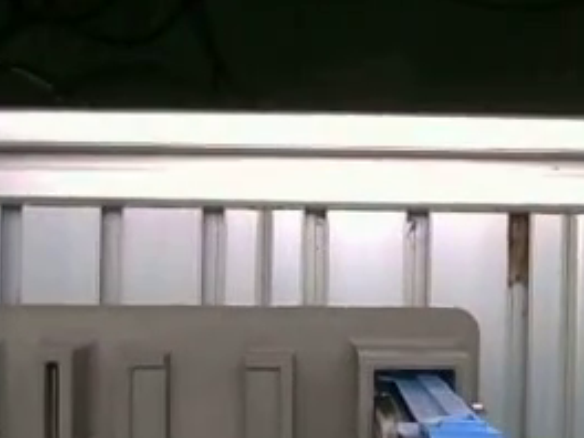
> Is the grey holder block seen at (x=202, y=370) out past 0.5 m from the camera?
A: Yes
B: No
B
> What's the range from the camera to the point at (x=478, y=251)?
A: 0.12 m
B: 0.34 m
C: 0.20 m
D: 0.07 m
B
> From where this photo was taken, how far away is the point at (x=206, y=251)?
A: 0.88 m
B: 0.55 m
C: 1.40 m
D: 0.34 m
D
